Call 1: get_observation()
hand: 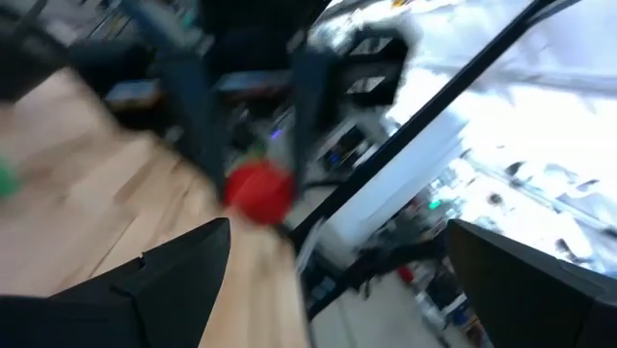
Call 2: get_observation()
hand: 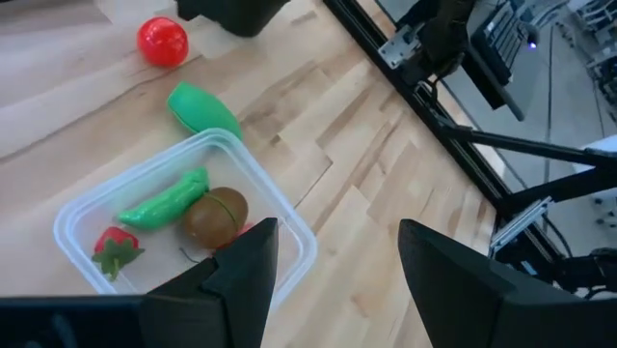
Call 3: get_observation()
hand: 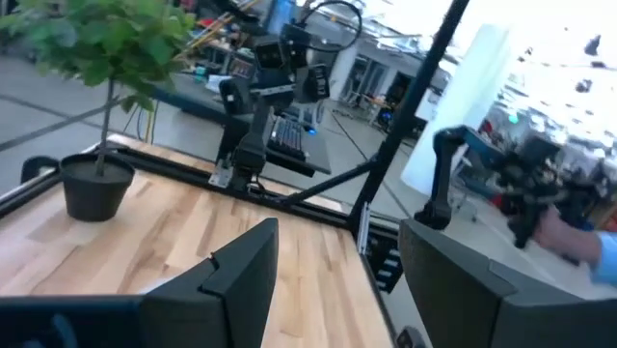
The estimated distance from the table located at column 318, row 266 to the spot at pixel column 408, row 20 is 383.0 cm.
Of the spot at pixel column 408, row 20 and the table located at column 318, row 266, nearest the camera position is the table located at column 318, row 266.
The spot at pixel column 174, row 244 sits 54.6 cm from the camera.
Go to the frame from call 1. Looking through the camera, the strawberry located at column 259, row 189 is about 12.3 cm away.
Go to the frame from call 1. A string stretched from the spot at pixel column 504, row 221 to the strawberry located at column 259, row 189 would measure 442.5 cm.
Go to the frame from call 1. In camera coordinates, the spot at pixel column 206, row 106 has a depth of 14.9 cm.
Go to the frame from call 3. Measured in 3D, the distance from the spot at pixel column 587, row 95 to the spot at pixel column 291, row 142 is 374.7 cm.
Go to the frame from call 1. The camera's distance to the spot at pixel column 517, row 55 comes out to 286.7 cm.
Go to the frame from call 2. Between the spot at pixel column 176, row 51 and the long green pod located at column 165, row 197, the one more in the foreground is the long green pod located at column 165, row 197.
